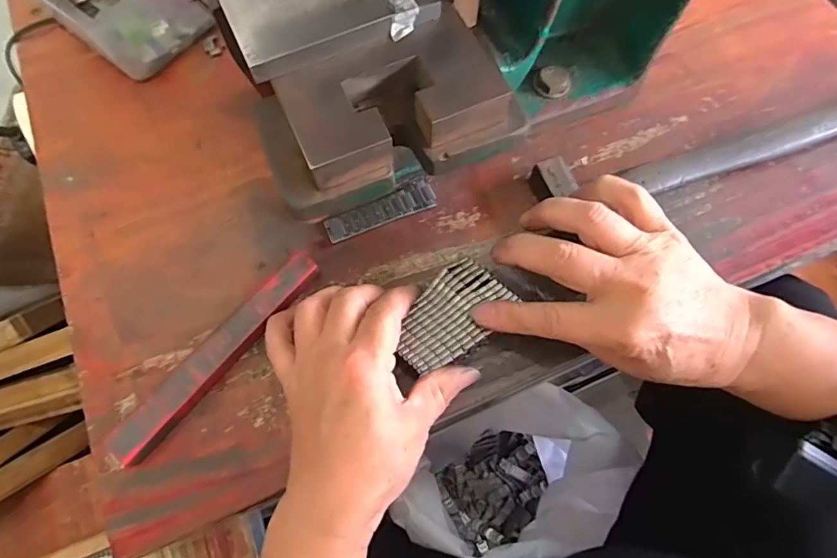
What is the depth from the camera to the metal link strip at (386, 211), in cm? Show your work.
Edges: (324, 230), (433, 189)
Physical size across the line of sight ≈ 7.7 cm
Size in the image = sqrt((433 - 324)^2 + (230 - 189)^2) = 116 px
Focal length ≈ 490 px
Distance from the camera = focal length * physical size / size in the image = 490 * 7.7 / 116 = 32.5 cm
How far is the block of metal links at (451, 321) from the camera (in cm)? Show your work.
Edges: (492, 273), (407, 364)
Physical size across the line of sight ≈ 7.2 cm
Size in the image = sqrt((492 - 407)^2 + (364 - 273)^2) = 125 px
Distance from the camera = focal length * physical size / size in the image = 490 * 7.2 / 125 = 28.2 cm
